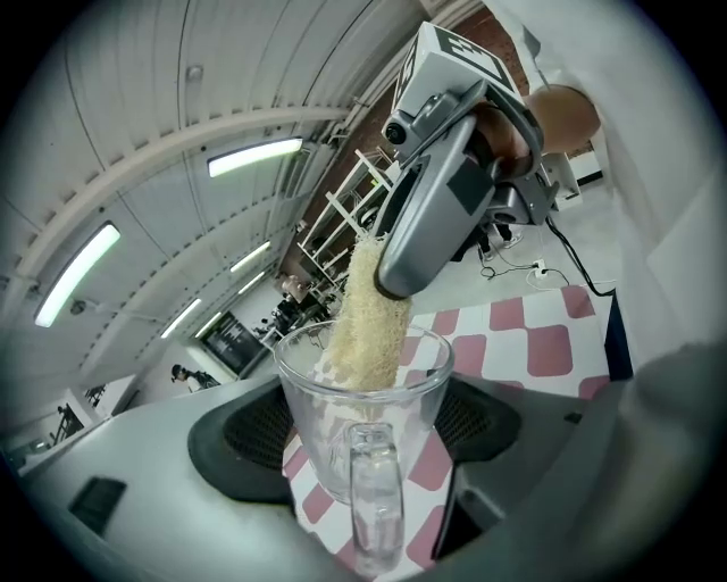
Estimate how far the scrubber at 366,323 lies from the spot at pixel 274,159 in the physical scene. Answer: 3.29 m.
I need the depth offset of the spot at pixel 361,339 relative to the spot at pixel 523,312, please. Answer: -0.16 m.
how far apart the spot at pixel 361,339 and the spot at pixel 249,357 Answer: 6.87 m.
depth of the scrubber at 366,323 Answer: 0.08 m.
